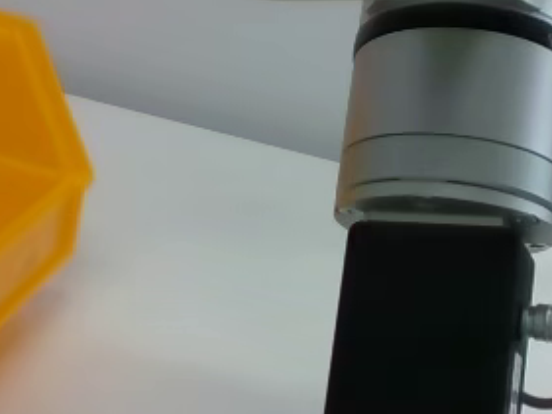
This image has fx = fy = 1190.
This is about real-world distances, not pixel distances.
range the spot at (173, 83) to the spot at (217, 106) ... 3.5 centimeters
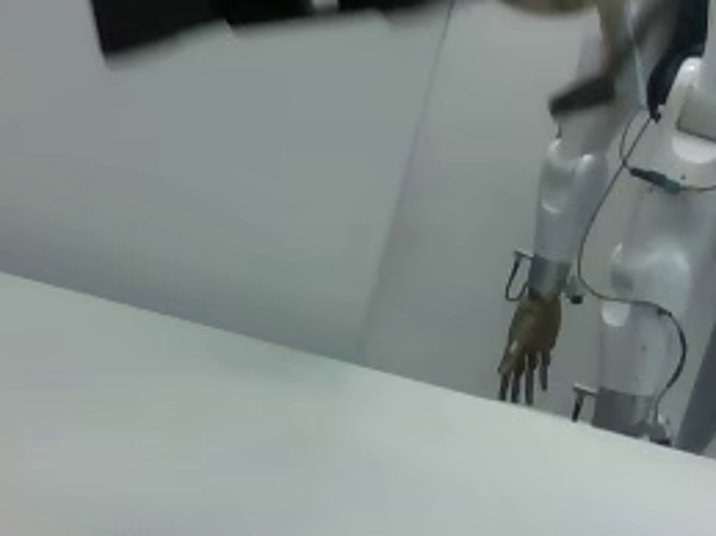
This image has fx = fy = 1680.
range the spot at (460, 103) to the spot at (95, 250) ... 190.6 centimeters
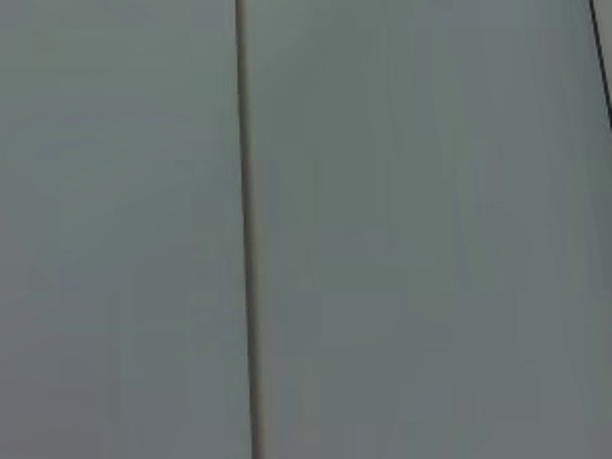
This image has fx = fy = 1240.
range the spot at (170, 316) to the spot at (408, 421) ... 16.5 centimeters
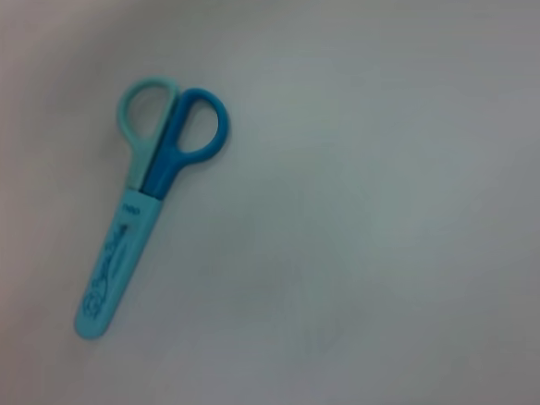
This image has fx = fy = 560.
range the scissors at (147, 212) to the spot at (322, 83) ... 9.7 centimeters
